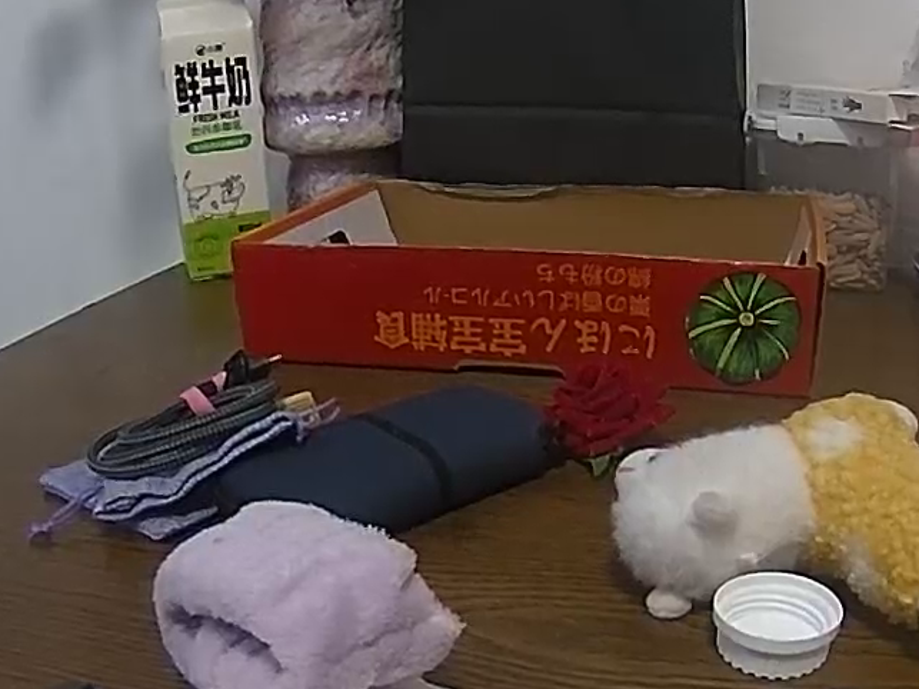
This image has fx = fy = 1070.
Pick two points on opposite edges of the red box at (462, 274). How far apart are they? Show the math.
Real span ≈ 32.1 cm
Opposite edges: (234, 261), (822, 296)
Apparent span = √((822 - 234)² + (296 - 261)²) = 589 px
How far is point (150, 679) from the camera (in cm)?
32.3
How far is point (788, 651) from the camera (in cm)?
30.6
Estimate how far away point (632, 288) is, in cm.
53.3
